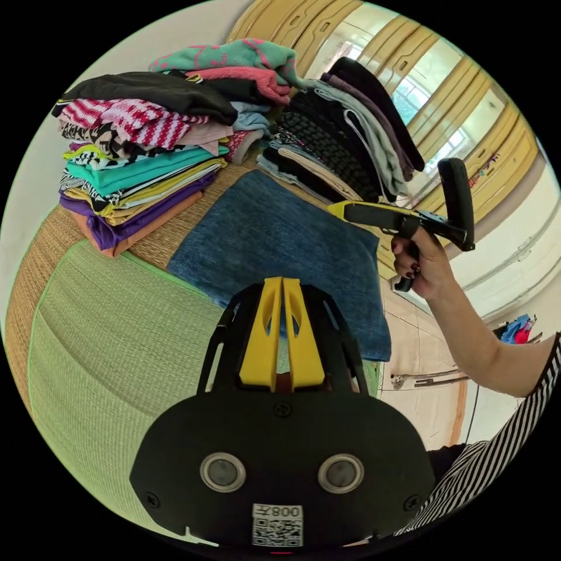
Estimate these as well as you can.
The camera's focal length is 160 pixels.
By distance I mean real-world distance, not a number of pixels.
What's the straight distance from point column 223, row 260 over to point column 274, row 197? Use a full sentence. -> Point column 223, row 260 and point column 274, row 197 are 18.1 centimeters apart.
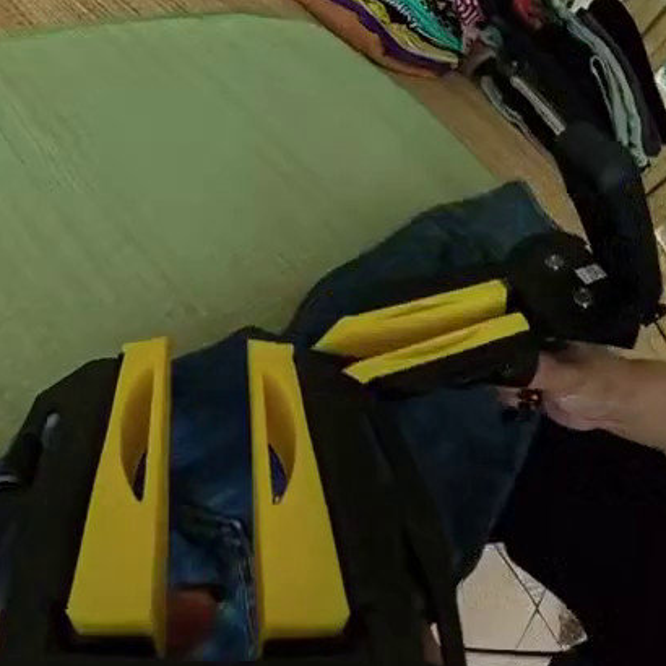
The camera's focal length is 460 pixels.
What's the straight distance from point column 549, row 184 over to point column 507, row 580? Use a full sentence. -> Point column 549, row 184 and point column 507, row 580 are 128.8 centimeters apart.
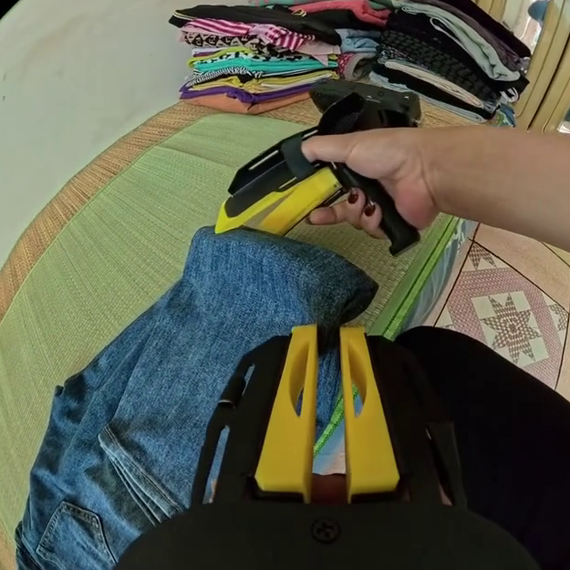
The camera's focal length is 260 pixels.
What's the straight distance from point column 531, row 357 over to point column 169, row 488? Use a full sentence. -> Point column 531, row 357 and point column 169, row 488 are 155.8 centimeters apart.
